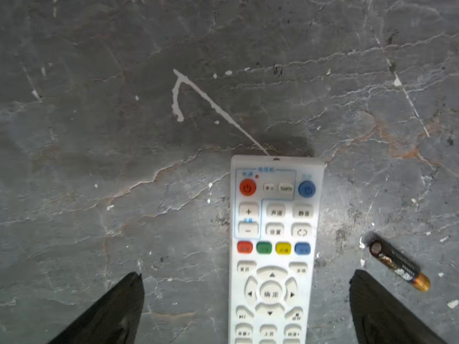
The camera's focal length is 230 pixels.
If the wrist camera rolled 180 degrees about its lens axis, on which side of the battery at pixel (382,251) would the remote control appear, left or right?
=> Right
Tap the remote control on its right side, camera view. Does the remote control end up closer or farther, relative to the battery at pixel (382,251)?
=> Farther
With a gradient filter shading the upper part of the frame, which of the battery at pixel (382,251) or the remote control receives heavier shading?
=> The remote control
